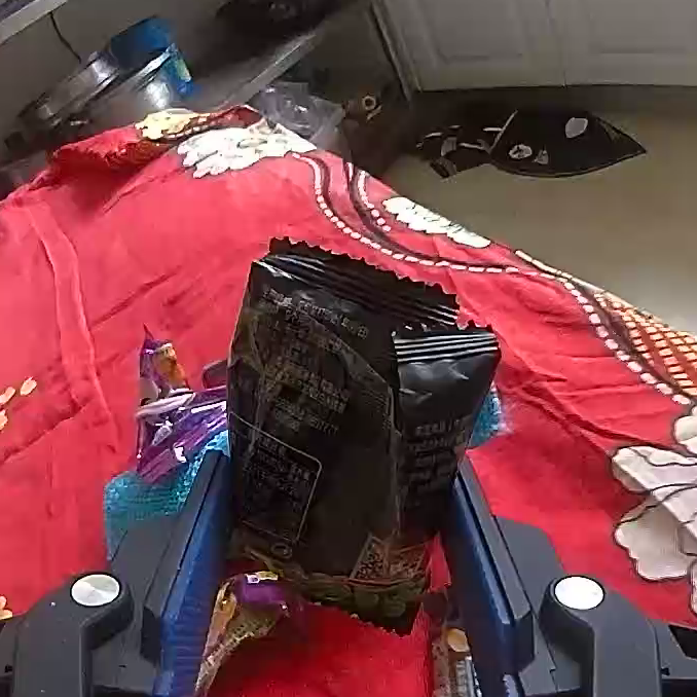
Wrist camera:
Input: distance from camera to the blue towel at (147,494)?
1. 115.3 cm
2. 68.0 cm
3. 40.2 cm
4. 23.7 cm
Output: 4
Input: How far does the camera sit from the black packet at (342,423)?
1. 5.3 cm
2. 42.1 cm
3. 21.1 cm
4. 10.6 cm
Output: 4
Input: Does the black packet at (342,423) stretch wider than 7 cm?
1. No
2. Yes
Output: 1
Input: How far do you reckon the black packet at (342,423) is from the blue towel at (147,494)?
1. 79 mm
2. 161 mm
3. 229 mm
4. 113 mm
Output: 2
